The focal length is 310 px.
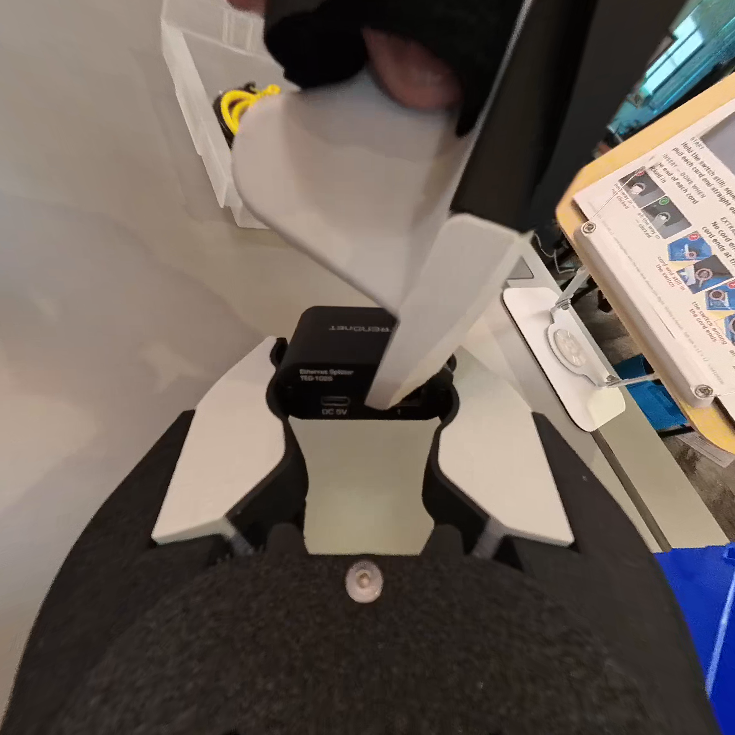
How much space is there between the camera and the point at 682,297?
0.299m

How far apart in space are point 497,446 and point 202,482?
7.0cm

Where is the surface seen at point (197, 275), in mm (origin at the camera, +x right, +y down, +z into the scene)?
(-136, -73, 246)

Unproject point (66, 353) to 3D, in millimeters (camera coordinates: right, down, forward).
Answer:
(-181, -8, 185)

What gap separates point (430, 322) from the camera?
0.211 feet

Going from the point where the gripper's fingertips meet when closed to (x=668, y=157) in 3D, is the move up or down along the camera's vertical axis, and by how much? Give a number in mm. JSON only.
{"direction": "up", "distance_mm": 205}

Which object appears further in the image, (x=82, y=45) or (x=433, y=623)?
(x=82, y=45)

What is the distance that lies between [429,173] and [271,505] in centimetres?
7.5

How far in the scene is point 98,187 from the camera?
240mm

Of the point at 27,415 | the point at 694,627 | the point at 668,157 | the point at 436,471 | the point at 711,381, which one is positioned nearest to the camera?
the point at 436,471

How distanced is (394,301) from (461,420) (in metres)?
0.041

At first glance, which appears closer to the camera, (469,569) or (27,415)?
(469,569)

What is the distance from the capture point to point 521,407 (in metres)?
0.090

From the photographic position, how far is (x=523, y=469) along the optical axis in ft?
0.237

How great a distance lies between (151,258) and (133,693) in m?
0.269

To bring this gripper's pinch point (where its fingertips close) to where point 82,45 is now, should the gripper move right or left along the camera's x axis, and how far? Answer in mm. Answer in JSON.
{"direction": "left", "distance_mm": 272}

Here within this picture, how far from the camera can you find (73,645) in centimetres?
4.5

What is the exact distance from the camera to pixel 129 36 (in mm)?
330

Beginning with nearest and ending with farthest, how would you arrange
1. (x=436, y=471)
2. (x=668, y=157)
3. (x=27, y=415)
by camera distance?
(x=436, y=471) < (x=27, y=415) < (x=668, y=157)

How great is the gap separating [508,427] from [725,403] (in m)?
0.345

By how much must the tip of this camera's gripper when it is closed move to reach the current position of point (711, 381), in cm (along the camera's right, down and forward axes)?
(31.6, 2.3, 14.0)

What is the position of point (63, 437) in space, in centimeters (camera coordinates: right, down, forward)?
(-16.6, 3.8, 16.8)

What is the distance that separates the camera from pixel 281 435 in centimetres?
7.9

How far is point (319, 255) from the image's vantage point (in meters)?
0.066

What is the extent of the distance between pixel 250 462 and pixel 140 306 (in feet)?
0.674

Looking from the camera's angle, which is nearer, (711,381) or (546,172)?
(546,172)

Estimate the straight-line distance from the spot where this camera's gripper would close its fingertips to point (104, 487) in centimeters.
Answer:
16.3
